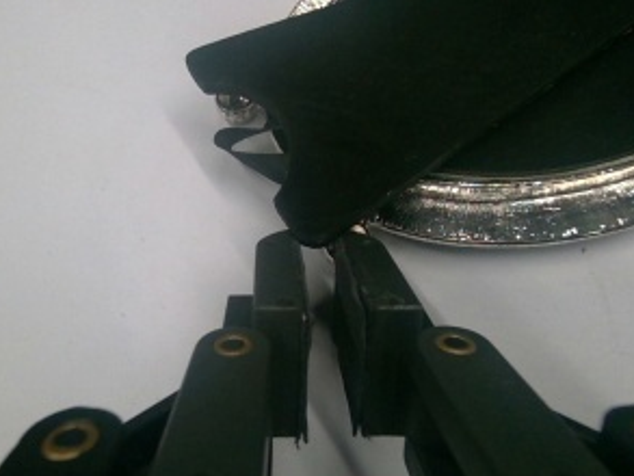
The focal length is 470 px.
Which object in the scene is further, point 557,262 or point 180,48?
point 180,48

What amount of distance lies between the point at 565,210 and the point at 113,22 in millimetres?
156

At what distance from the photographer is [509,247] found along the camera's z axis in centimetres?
11.7

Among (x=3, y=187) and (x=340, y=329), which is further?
(x=3, y=187)

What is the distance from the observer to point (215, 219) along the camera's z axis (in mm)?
125

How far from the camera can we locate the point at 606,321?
0.358 ft

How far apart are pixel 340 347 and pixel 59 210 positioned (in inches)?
3.63

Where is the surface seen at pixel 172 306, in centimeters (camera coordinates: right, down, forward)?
(-3.6, 1.7, 11.5)

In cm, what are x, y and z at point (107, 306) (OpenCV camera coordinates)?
(-5.4, 1.7, 11.5)

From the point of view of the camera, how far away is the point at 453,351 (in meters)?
0.070

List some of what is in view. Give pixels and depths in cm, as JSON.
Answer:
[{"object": "oval silver plate", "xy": [550, 213], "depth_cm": 11.8}]

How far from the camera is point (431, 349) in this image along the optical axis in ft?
0.229

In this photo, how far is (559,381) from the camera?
4.10 inches

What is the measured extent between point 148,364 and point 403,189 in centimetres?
7.1

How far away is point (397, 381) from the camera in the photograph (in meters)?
0.076

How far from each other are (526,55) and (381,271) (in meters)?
0.081

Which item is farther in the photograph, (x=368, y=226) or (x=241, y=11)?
(x=241, y=11)

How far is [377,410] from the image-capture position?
77 millimetres
